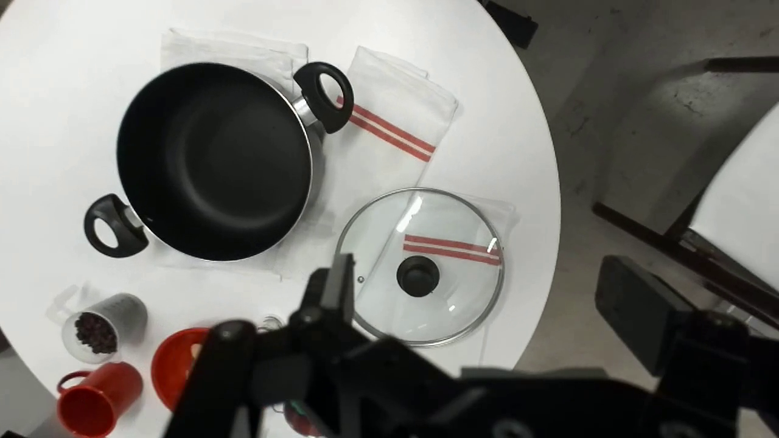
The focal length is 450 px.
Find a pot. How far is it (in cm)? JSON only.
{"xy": [220, 159], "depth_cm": 64.1}
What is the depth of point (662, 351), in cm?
12.7
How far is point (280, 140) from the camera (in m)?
0.630
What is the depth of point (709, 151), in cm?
134.7
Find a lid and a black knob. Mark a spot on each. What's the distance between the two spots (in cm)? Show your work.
Lid: at (420, 238), depth ≈ 65.4 cm
Black knob: at (417, 269), depth ≈ 60.6 cm
Gap across the image ≈ 4.2 cm
Depth gap = 65.4 − 60.6 = 4.8 cm
Distance = √(gap across the image² + depth gap²) = √(4.2² + 4.8²) = 6.4 cm
